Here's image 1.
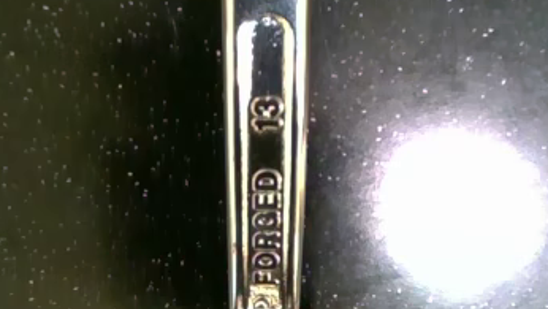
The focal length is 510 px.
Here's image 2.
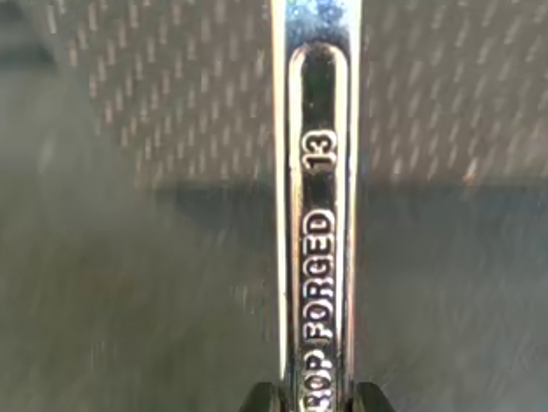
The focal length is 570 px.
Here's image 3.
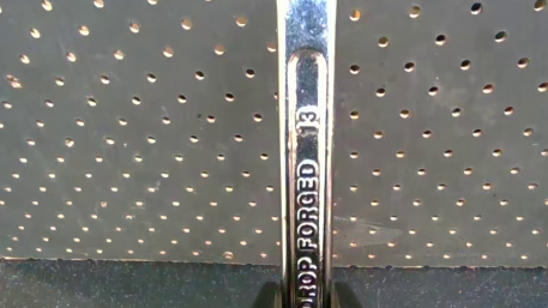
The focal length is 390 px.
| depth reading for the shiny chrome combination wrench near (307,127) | 7.8 cm |
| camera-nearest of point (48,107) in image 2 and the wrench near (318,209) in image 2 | The wrench near (318,209) in image 2 |
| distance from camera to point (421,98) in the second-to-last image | 34.3 cm |
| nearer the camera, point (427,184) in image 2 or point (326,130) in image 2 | Point (326,130) in image 2 |
